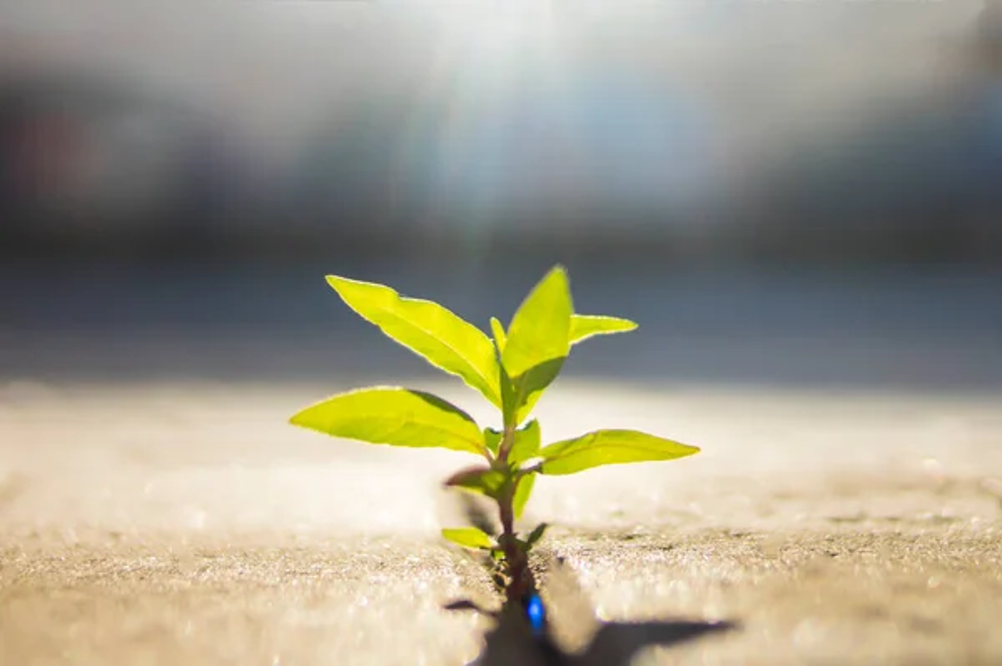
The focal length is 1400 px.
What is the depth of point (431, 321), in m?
0.27
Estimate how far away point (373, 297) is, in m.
0.27
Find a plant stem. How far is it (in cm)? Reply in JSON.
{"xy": [508, 536], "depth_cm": 28.1}
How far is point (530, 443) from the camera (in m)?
0.28
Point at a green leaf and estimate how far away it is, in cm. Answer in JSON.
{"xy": [394, 419], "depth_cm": 27.0}
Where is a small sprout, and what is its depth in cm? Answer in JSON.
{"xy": [501, 386], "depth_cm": 27.8}
